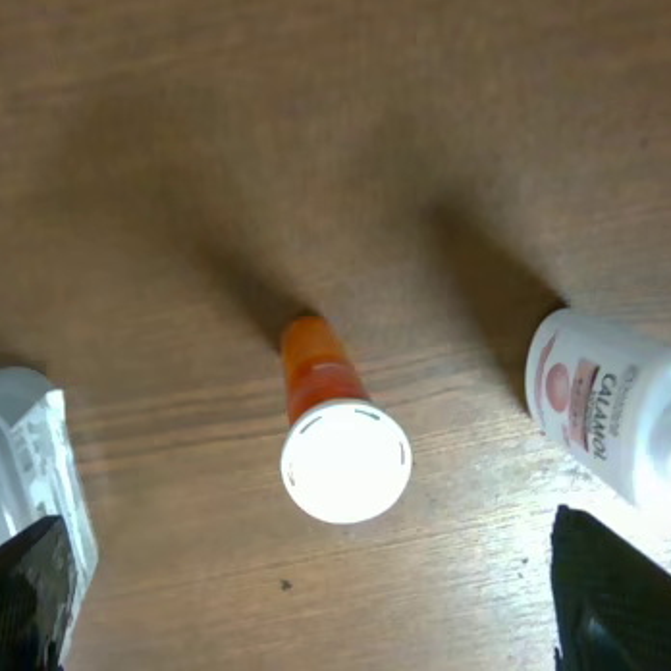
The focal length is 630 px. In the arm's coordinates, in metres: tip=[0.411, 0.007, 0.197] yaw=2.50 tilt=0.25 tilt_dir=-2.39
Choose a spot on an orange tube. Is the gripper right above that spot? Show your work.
Orange tube: pixel (321, 375)
Spot straight below the gripper: (269, 319)
Offset right in the image ≈ 0.014 m
Offset up in the image ≈ -0.001 m
Image right, in the arm's axes = (cos(yaw), sin(yaw)) = (cos(2.50), sin(2.50)) = (-0.801, 0.598)
Image up, in the arm's axes = (-sin(yaw), cos(yaw)) = (-0.598, -0.801)
Move = offset right × image right + offset up × image up = 0.014 × (-0.801, 0.598) + (-0.001) × (-0.598, -0.801) = (-0.011, 0.009) m
Goal = tip + move = (0.411, 0.007) + (-0.011, 0.009) = (0.400, 0.016) m
Length of the move = √((-0.011)² + 0.009²) = 0.014 m
Lined up (within 0.02 m)? 0.014 < 0.02, so yes
